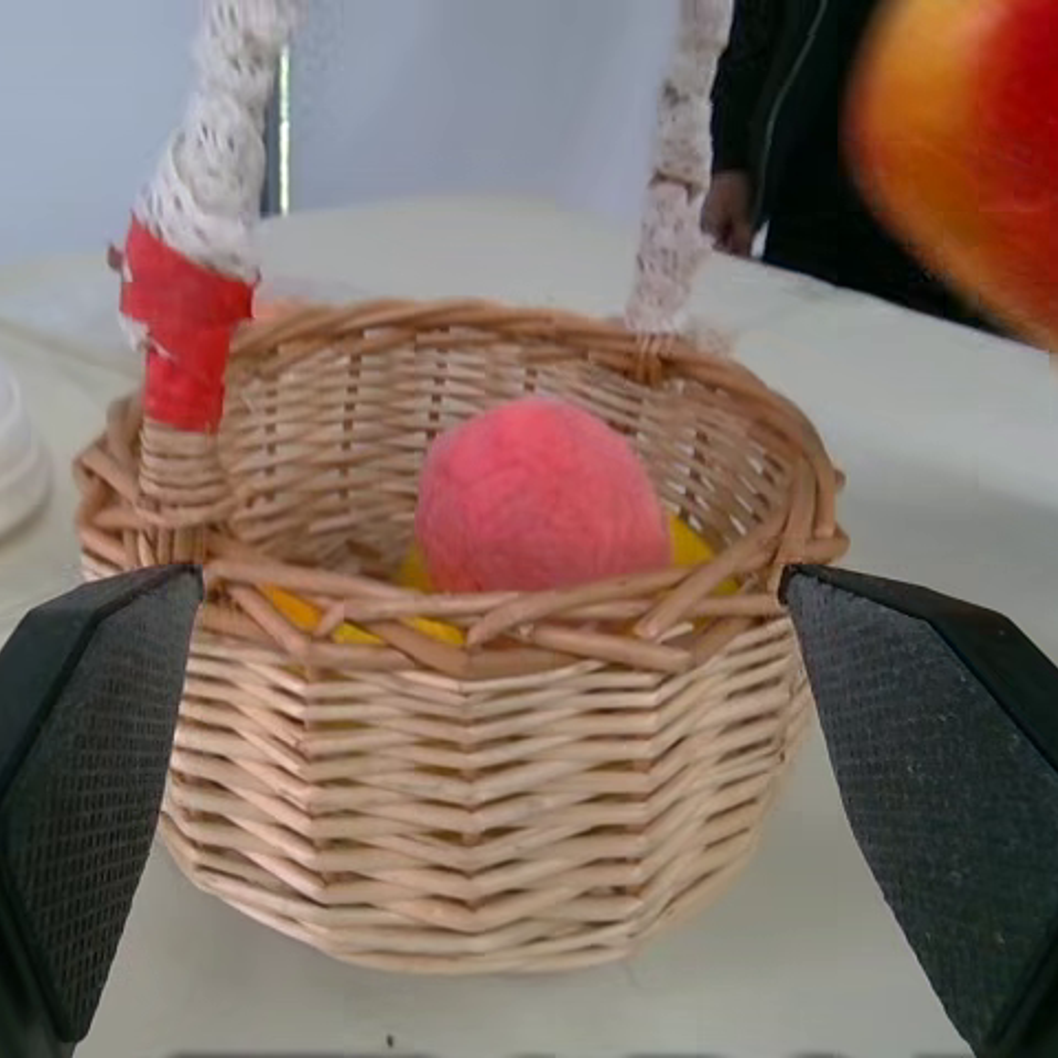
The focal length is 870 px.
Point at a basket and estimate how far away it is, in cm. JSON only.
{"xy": [514, 799], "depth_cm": 16.9}
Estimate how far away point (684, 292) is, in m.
0.272
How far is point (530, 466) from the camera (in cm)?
20.7
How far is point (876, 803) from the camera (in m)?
0.085
